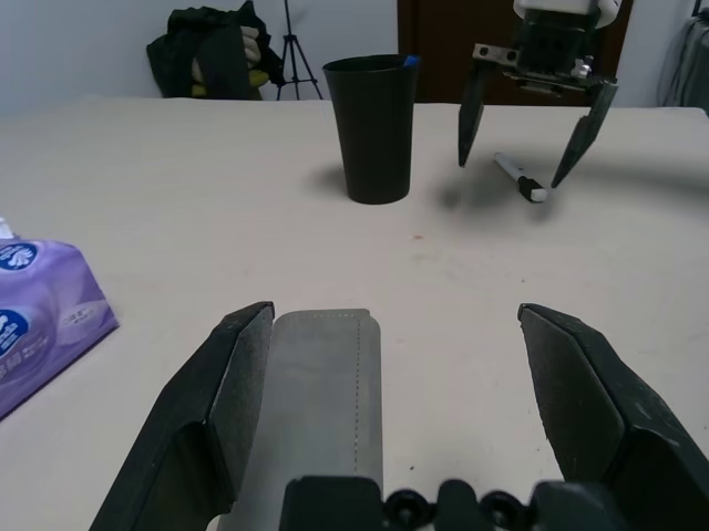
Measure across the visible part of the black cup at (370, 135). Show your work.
Real size: about 13.2 cm
Endpoints: (370, 56), (370, 204)
Size in the image = 204 - 56 = 148 px
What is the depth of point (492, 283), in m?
0.281
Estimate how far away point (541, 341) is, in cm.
10.5
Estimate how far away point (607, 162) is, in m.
0.430
